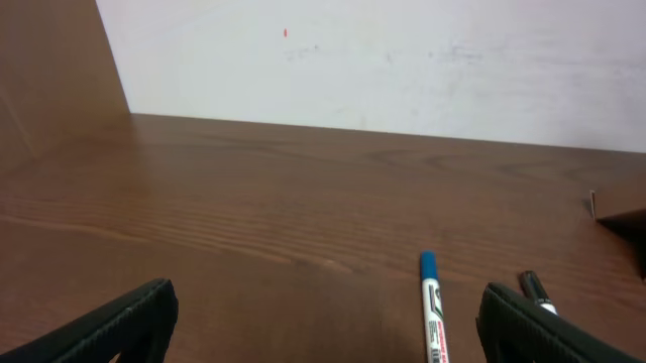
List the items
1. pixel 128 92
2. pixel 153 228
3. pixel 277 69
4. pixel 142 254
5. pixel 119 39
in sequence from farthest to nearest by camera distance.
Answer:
pixel 128 92
pixel 119 39
pixel 277 69
pixel 153 228
pixel 142 254

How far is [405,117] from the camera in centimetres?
59.9

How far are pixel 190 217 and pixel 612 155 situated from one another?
0.659 m

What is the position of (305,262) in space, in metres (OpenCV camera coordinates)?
(-0.021, 0.083, 0.338)

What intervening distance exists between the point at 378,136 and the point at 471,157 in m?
0.166

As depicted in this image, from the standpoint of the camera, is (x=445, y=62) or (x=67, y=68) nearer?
(x=445, y=62)

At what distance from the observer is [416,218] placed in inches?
15.71

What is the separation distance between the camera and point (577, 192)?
0.443 m

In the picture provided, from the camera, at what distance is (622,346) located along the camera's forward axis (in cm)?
25.7

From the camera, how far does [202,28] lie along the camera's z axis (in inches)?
23.59

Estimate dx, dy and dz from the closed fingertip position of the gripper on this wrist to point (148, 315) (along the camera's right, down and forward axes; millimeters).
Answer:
(-43, 0, -14)

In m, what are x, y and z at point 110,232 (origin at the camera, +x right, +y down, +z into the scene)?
(-0.253, 0.059, 0.382)

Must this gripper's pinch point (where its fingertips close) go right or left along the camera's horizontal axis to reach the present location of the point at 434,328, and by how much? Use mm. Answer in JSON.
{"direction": "right", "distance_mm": 86}

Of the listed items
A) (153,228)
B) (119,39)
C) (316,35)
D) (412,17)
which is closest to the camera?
(153,228)

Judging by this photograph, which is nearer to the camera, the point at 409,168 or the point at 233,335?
the point at 233,335

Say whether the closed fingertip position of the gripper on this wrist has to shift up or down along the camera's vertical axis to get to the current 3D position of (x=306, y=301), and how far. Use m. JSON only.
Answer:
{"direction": "down", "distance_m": 0.074}

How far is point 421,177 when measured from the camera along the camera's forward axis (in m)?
0.478

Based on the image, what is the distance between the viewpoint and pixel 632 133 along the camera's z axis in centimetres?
53.1

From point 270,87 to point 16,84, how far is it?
1.305 feet

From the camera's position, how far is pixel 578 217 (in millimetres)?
396

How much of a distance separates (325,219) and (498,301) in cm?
31.7

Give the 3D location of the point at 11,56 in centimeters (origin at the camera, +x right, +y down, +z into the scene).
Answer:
(-48.3, -19.3, 50.0)

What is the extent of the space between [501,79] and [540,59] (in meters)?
0.059

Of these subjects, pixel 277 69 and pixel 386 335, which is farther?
pixel 277 69

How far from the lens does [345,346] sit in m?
0.259

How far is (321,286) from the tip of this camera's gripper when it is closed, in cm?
22.5

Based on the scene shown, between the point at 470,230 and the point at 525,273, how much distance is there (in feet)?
0.259
